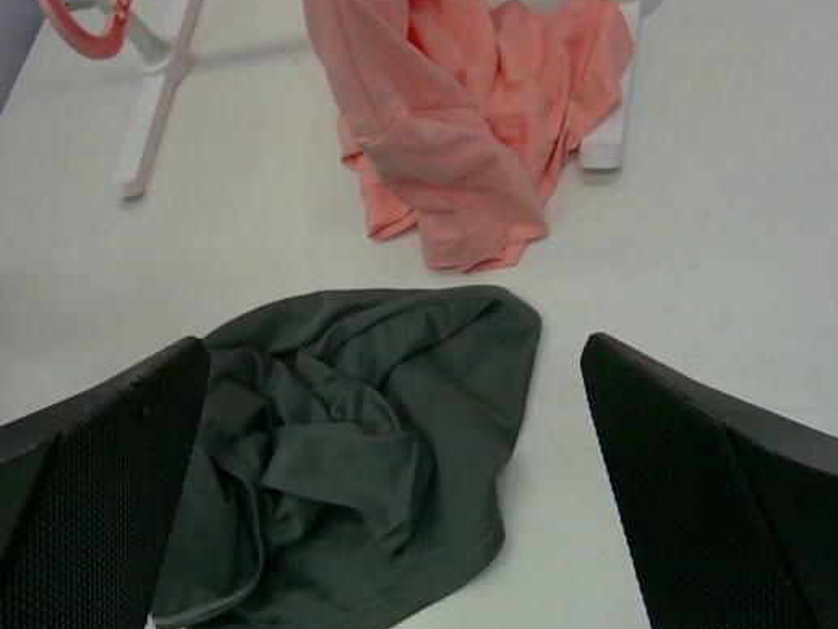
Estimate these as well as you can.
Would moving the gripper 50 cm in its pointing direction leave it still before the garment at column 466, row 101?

No

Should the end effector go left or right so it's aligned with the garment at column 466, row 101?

right

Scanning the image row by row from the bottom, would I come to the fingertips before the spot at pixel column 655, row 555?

No

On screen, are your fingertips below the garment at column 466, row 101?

Yes

